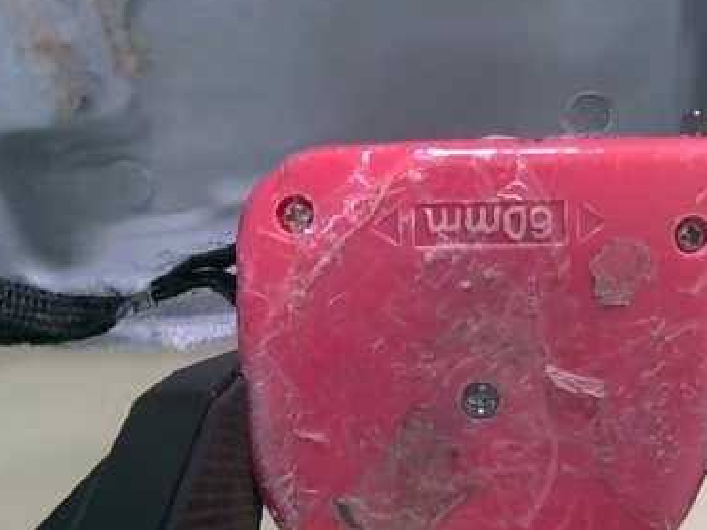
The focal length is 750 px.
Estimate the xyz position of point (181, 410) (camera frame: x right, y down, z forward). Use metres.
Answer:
(-0.018, 0.016, 0.081)

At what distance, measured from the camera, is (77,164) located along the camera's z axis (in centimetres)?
11.9

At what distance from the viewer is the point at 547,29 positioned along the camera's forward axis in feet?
0.383

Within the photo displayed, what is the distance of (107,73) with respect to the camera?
0.115m

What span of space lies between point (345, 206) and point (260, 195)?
1.0 centimetres

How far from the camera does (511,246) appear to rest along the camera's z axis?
8.5 centimetres

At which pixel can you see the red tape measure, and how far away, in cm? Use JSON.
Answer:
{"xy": [483, 386], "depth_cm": 8.5}

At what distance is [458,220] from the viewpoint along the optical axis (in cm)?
8.5

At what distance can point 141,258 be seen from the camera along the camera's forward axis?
0.393 ft

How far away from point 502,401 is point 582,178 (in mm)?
27

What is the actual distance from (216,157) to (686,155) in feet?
0.236

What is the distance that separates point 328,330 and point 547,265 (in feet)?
0.086

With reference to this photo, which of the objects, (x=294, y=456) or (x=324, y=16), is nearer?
(x=294, y=456)

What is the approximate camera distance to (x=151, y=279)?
0.378ft

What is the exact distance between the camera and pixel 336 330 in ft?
0.284

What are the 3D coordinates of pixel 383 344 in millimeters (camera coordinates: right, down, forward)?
(4, 9, 86)

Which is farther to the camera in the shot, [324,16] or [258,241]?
[324,16]
